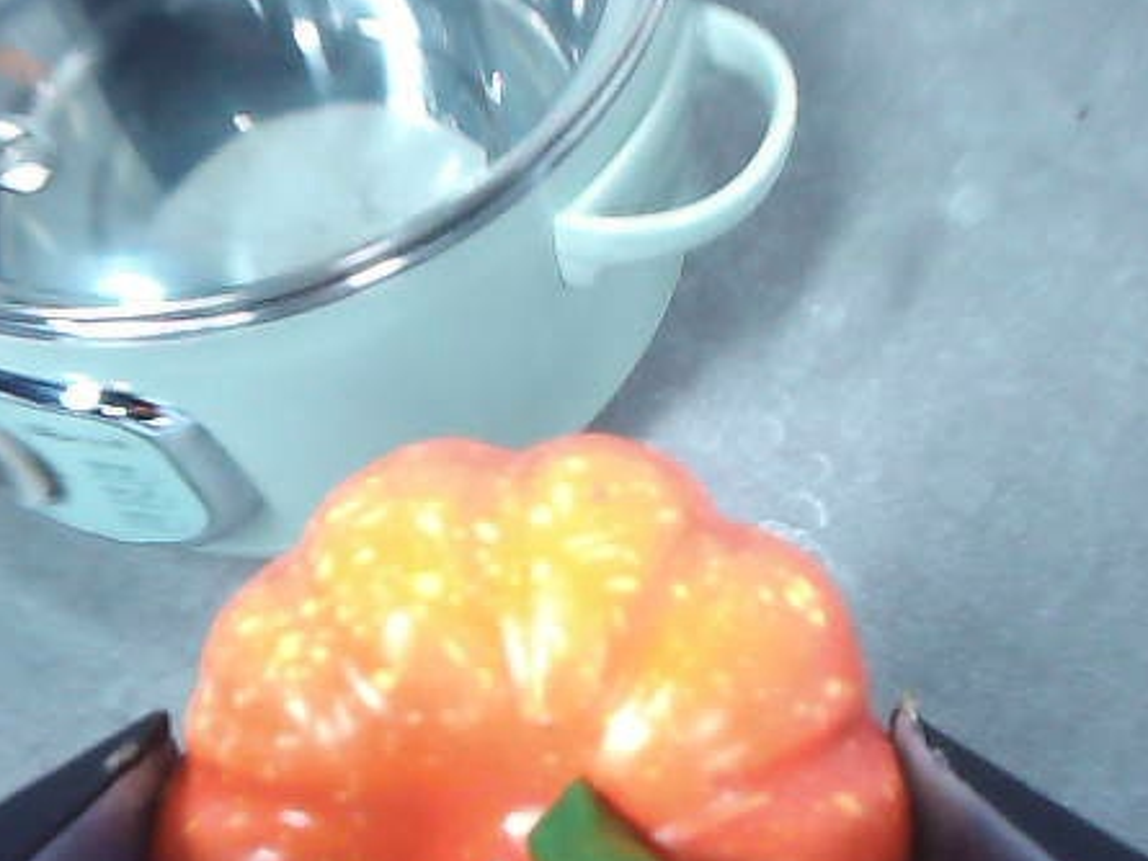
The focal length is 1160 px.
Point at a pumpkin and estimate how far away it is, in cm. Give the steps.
Position in the image: (522, 756)
Opposite edges: (174, 788), (901, 788)
Span in the image = 901 - 174 = 727 px
Real span ≈ 7.2 cm
Depth = focal length · real span / span in the image = 1160 · 7.2 / 727 = 11.5 cm
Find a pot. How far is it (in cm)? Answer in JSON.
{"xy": [282, 292], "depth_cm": 24.1}
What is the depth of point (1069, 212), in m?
0.396
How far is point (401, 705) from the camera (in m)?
0.106
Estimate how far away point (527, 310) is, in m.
0.279
